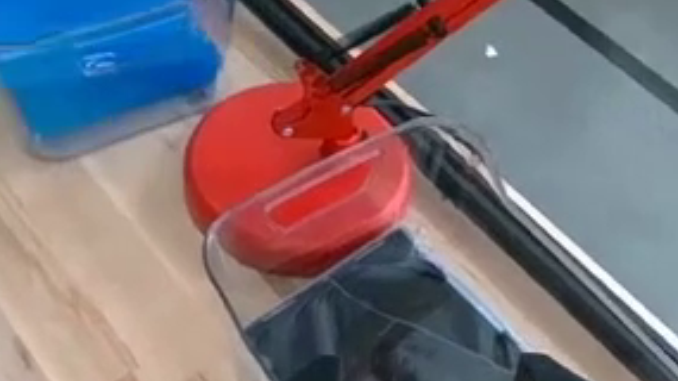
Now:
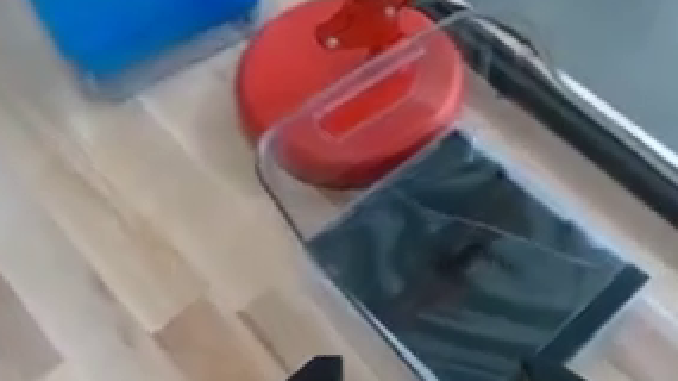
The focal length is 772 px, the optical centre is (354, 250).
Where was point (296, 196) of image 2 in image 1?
[236, 279]
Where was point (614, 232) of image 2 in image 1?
[545, 344]
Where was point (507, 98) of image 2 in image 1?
[452, 202]
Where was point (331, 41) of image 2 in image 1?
[287, 130]
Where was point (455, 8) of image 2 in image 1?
[413, 113]
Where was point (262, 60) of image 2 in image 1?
[214, 139]
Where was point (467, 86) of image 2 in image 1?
[415, 188]
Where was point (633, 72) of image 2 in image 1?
[561, 173]
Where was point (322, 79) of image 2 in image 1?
[272, 164]
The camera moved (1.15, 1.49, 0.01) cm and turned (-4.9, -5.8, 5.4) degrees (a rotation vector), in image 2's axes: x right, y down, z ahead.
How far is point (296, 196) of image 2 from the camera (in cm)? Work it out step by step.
Same point in image 1: (236, 279)
Lens distortion: small
With the camera's turn undone = (236, 279) rotated by (4.9, 5.8, -5.4) degrees = (315, 220)
Parallax in y = 220 − 196 = 24 px
Pixels from centre = 220 − 250 = -30 px
Depth = (focal length × move down − pixels from centre × move ahead) ÷ parallax = (772 × 1.49 − (-30) × 0.01) ÷ 24 = (1150.28 − (-0.3)) ÷ 24 = 1150.58 ÷ 24 = 47.9 cm
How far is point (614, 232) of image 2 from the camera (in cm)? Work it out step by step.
Same point in image 1: (545, 344)
Lens distortion: small
With the camera's turn undone = (545, 344) rotated by (4.9, 5.8, -5.4) degrees = (634, 257)
Parallax in y = 257 − 232 = 25 px
Pixels from centre = 257 − 250 = 7 px
Depth = (focal length × move down − pixels from centre × move ahead) ÷ parallax = (772 × 1.49 − 7 × 0.01) ÷ 25 = (1150.28 − 0.07) ÷ 25 = 1150.21 ÷ 25 = 46.0 cm
